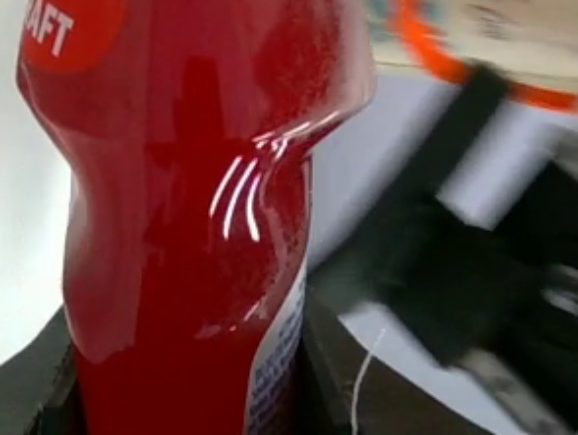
- Distance of the spot at pixel (272,254) from the lens in inches?
- Roughly 3.7 inches
- distance camera the spot at pixel (282,30)
Measure in inches.
- Roughly 3.4 inches
- So how far away from us is the spot at pixel (236,229) in this picture in inches?
- Roughly 3.6 inches
